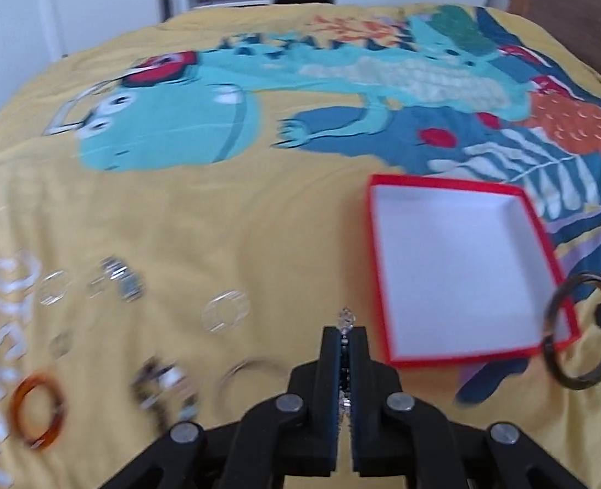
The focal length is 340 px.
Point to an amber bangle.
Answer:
[37, 411]

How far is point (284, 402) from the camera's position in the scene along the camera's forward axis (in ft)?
0.253

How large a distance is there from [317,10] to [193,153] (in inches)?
32.02

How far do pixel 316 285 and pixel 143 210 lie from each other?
0.227 meters

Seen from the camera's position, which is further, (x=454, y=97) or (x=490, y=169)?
(x=454, y=97)

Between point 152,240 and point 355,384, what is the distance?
0.320 meters

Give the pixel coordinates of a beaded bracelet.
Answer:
[163, 385]

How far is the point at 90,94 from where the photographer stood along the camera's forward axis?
0.596 m

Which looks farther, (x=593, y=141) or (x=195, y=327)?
(x=593, y=141)

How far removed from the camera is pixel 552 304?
155mm

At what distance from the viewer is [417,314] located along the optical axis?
0.970 feet

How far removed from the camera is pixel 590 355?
0.789ft

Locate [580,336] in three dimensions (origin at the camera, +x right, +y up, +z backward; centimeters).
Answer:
(26.9, -9.1, -23.6)

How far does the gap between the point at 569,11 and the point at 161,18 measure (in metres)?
1.934

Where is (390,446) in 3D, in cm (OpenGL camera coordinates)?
(1.9, -4.7, -6.6)

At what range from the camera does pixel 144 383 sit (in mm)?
257

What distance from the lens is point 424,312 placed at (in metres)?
0.297

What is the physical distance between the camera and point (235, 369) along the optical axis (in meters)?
0.270

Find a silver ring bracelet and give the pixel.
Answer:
(248,380)
